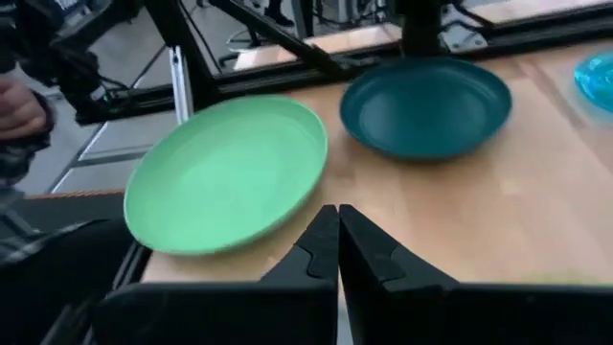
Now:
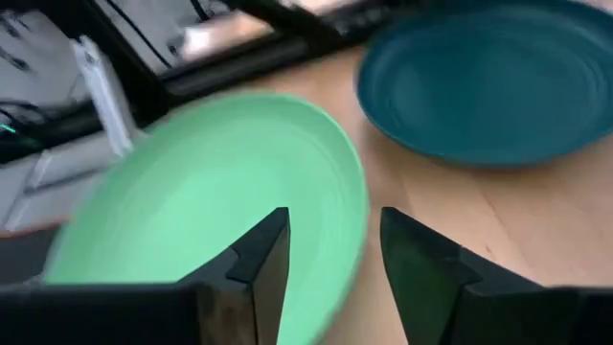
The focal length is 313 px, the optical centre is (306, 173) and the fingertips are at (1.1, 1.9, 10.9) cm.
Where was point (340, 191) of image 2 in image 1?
[314, 161]
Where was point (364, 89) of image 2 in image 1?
[344, 107]
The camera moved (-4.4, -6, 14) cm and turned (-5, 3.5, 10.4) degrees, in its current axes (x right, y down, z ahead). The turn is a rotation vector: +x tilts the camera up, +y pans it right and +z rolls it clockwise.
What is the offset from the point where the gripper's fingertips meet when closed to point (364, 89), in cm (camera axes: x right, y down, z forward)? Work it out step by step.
In image 1: (344, 107)
Lens distortion: small
Corrected for the turn = (344, 107) rotated by (5, -3.5, -10.4) degrees = (310, 74)
Disparity in x = 310 - 364 = -54 px
Pixels from centre = 310 - 306 = 4 px
Depth = (focal length * move right - pixels from centre * move ahead) / disparity = (313 * (-4.4) - 4 * 14) / (-54) = (-1377.2 - 56) / (-54) = -1433.2 / (-54) = 26.5 cm
Right of the camera = (x - centre x) * depth / focal length = (364 - 306) * 26.5 / 313 = 4.9 cm
Down from the camera = (y - centre y) * depth / focal length = (89 - 173) * 26.5 / 313 = -7.1 cm
Offset = (right, down, depth) - fingertips = (4.9, -7.1, 26.5) - (1.1, 1.9, 10.9) = (3.8, -9.0, 15.6) cm
Between the fingers? no
